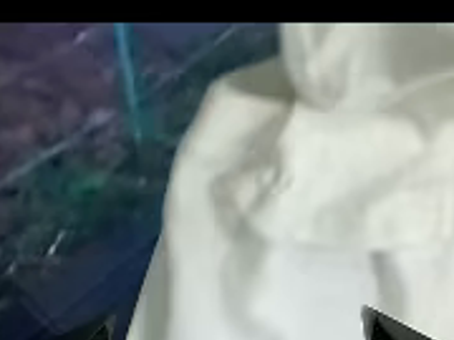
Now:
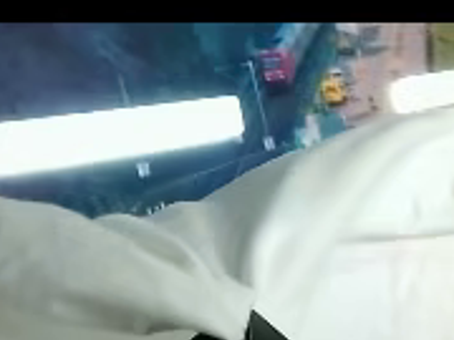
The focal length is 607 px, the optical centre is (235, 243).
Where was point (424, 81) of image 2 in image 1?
out of view
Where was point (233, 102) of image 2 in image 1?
out of view
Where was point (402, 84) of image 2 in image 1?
out of view
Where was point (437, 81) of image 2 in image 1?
out of view
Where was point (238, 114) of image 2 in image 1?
out of view
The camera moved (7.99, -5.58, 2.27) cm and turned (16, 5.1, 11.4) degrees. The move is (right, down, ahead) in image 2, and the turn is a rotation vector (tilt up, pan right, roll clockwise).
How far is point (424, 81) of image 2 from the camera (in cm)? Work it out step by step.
Match in image 1: out of view, so can't triangulate
Depth ~ 38.2 cm
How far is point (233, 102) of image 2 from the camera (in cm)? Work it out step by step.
Match in image 1: out of view, so can't triangulate
Depth ~ 31.5 cm
